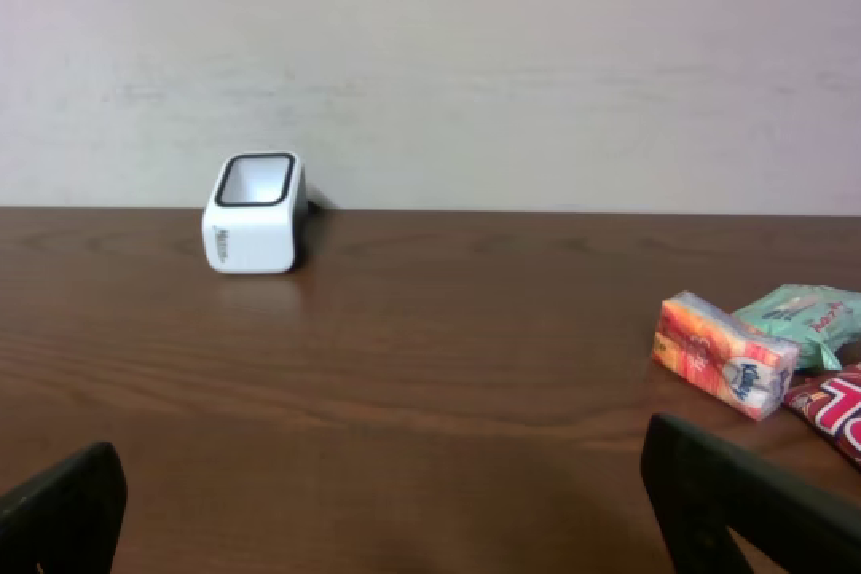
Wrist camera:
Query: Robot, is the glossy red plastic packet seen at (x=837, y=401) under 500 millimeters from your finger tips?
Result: Yes
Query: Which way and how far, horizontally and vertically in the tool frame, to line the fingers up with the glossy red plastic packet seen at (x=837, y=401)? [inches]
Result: 10.6 inches right, then 4.4 inches down
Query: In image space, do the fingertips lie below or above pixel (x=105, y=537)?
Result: Above
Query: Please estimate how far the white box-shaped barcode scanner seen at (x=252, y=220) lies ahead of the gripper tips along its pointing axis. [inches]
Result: Approx. 14.6 inches
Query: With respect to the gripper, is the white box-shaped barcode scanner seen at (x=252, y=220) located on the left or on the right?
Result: Left
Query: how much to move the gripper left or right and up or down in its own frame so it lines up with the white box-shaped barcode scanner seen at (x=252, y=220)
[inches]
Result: 4.1 inches left, then 2.7 inches down
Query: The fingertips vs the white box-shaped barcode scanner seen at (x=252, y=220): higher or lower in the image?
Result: Lower
